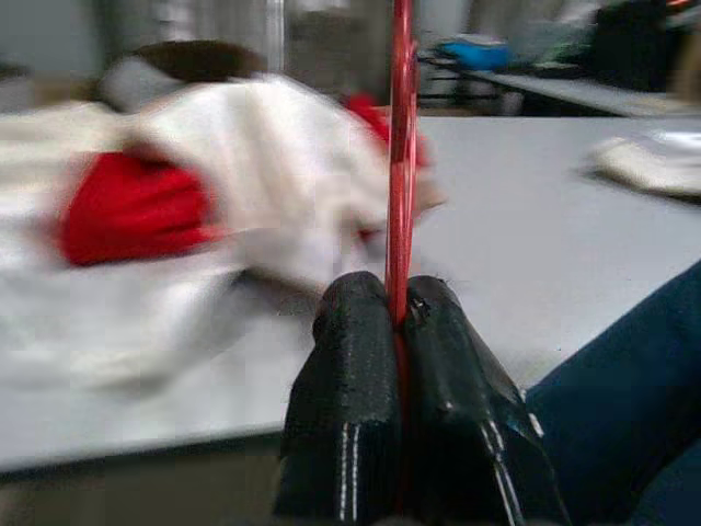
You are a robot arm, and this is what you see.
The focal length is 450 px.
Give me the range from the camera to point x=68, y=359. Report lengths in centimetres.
Maybe 22.8cm.
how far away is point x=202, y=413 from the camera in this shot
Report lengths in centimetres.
Roughly 21.3cm.
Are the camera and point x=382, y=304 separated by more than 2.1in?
Yes.
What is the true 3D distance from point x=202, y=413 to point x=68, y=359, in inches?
Around 3.1in, point to point.
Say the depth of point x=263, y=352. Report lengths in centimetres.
Approximately 25.1cm.
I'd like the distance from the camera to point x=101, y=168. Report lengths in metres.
0.299m from the camera.
